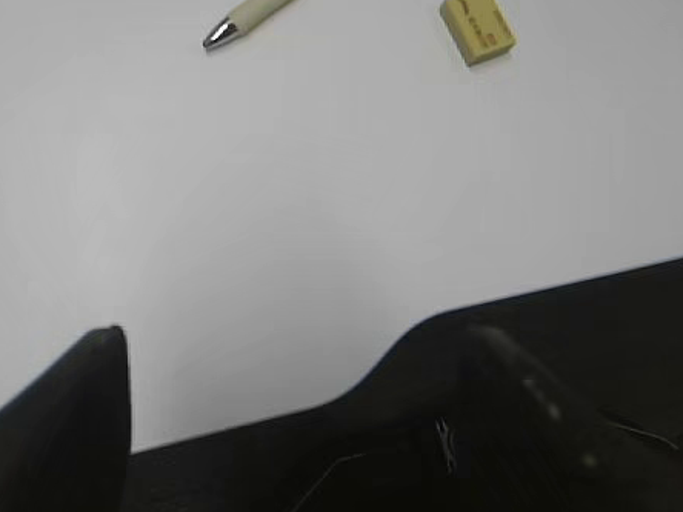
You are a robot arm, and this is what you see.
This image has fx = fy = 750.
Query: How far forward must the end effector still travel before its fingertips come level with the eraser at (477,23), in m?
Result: 0.245 m
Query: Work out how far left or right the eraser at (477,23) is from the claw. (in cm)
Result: 8.7 cm to the right
